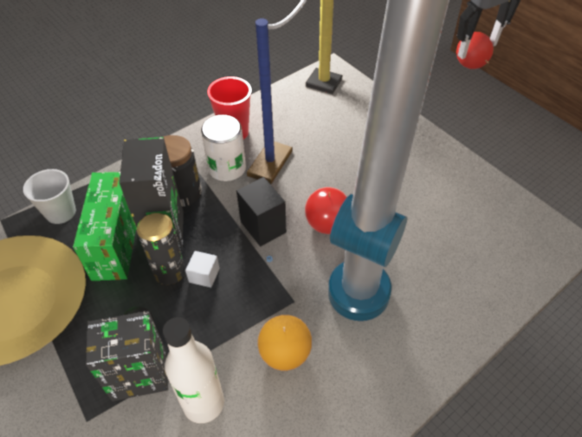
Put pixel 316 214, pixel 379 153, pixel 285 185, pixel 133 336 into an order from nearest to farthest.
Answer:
pixel 379 153
pixel 133 336
pixel 316 214
pixel 285 185

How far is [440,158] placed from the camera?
113.9 cm

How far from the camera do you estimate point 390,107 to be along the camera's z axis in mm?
621

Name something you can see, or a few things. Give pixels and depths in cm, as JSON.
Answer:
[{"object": "box", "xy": [126, 355], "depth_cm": 74.1}, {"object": "can", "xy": [161, 248], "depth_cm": 87.5}, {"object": "cup", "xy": [48, 189], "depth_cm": 104.8}]

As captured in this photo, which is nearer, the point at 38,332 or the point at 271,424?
the point at 271,424

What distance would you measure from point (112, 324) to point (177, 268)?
0.605 ft

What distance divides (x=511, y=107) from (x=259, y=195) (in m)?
1.951

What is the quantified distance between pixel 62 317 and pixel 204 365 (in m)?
0.322

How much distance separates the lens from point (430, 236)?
1015 mm

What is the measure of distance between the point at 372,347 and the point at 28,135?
205.7 centimetres

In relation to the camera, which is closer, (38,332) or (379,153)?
(379,153)

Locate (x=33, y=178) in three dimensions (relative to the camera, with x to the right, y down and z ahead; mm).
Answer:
(-452, -71, 1017)

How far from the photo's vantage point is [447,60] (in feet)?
9.013

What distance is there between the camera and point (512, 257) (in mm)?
983

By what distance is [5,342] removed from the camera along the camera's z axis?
89.3cm

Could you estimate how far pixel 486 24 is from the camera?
8.329 ft

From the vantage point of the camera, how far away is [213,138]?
102.3cm

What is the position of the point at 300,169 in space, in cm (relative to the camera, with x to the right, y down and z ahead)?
(2.0, -9.8, 112.3)
